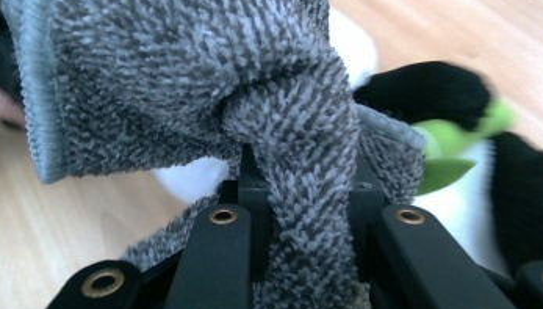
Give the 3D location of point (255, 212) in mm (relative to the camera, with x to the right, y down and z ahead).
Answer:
(-4, 13, 79)

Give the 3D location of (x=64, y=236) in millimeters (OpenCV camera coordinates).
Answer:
(-142, 56, 232)

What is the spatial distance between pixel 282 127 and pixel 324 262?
0.102 ft

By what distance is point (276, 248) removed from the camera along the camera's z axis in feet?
0.258

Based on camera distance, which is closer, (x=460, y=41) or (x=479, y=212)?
(x=479, y=212)

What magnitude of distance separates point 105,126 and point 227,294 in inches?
2.37

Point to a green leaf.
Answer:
(446, 160)

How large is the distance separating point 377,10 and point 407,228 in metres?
0.258

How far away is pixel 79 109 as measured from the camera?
8.4 centimetres

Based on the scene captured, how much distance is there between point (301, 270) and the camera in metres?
0.076

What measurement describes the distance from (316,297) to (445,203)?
6.83 inches

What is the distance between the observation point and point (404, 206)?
0.257ft

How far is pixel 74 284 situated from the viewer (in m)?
0.057

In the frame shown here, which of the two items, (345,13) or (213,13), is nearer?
(213,13)

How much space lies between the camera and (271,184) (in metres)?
0.080

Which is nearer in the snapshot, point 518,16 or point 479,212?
point 479,212

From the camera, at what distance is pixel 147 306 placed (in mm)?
63

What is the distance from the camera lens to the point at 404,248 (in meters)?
0.064
